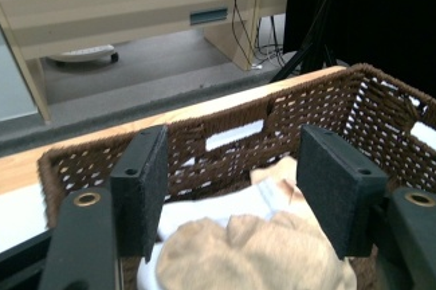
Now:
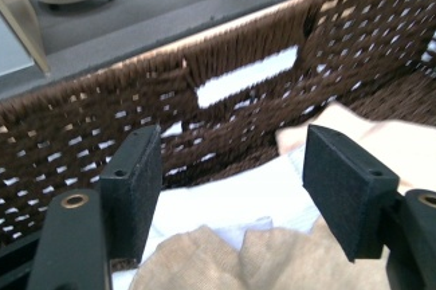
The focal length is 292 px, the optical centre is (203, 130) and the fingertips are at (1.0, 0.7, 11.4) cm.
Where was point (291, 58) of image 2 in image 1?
[260, 126]
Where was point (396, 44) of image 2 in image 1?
[324, 122]
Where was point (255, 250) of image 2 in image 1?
[236, 224]
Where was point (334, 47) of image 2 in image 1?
[285, 122]
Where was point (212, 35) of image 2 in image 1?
[217, 111]
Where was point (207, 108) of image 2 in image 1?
[210, 150]
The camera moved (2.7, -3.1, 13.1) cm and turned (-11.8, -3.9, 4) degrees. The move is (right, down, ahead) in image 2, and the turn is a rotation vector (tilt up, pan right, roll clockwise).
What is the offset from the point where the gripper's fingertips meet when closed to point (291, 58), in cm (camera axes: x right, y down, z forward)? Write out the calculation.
In image 1: (260, 126)
Lens distortion: small, but there's too little parallax to triangulate reliably
Estimated depth ~ 19.3 cm
Right of the camera = (x - centre x) * depth / focal length = (291 - 203) * 19.3 / 292 = 5.8 cm
Down from the camera = (y - centre y) * depth / focal length = (58 - 130) * 19.3 / 292 = -4.8 cm
Offset = (right, down, depth) - fingertips = (5.8, -4.8, 19.3) - (1.0, 0.7, 11.4) = (4.8, -5.5, 7.9) cm
Is that point where the fingertips would close? no
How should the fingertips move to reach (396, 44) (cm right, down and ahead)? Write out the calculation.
In image 1: (324, 122)
Lens distortion: small
Corrected for the turn = (324, 122) rotated by (11.8, 3.9, -4) degrees = (349, 50)
Shift in x = 349 - 396 = -47 px
Pixels from centre = 349 - 203 = 146 px
Depth = (focal length * move right - pixels from centre * move ahead) / shift = (292 * 2.7 - 146 * 13.1) / (-47) = (788.4 - 1912.6) / (-47) = -1124.2 / (-47) = 23.9 cm
Right of the camera ~ 16.0 cm
Down from the camera ~ -7.0 cm
Offset = (right, down, depth) - fingertips = (16.0, -7.0, 23.9) - (1.0, 0.7, 11.4) = (15.0, -7.7, 12.5) cm
Is that point where the fingertips would close? no
